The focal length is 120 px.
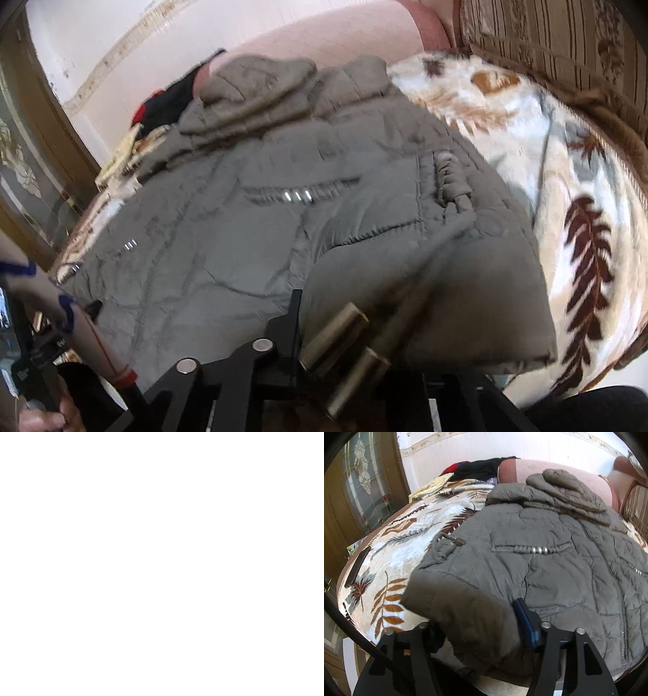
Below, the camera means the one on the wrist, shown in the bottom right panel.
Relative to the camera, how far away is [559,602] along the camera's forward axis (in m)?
0.10

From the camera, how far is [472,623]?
0.08 metres

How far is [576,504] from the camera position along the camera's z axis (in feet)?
0.74

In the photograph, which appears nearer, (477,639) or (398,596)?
(477,639)

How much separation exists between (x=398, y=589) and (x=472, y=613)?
0.513 feet

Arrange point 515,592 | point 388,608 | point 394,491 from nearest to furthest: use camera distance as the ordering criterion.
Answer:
1. point 515,592
2. point 388,608
3. point 394,491

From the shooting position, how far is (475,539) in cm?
18.4

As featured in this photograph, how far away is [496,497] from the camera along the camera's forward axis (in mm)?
292

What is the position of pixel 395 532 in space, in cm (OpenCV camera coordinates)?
(-30.8, -12.3, 33.5)

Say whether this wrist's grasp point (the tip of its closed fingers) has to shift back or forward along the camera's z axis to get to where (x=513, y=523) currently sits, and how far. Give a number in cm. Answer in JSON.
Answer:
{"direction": "forward", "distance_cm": 8.4}

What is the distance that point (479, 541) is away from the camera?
0.590 feet

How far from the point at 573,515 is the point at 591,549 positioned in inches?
5.92

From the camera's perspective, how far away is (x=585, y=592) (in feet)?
0.34

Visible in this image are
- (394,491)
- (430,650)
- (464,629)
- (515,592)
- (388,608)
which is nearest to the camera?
(430,650)

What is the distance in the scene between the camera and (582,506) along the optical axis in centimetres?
21.9

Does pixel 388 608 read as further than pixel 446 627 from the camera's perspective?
Yes

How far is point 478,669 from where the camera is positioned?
0.276 ft

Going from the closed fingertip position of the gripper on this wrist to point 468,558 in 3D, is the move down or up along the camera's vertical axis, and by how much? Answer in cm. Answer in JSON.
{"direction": "up", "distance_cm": 4.6}

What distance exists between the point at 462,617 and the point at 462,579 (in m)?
0.04

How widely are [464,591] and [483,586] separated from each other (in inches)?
1.28

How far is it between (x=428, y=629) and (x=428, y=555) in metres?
0.09

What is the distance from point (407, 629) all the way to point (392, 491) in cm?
116.9

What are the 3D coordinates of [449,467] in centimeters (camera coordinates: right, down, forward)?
(-26.5, -74.3, 67.4)

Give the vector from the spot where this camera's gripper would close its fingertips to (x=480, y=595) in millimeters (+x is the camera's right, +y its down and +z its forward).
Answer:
(-3, -15, -41)

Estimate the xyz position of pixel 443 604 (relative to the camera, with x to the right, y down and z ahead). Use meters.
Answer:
(-0.031, 0.027, 0.088)

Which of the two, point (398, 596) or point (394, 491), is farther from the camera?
point (394, 491)

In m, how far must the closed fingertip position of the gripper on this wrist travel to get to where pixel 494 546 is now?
0.08
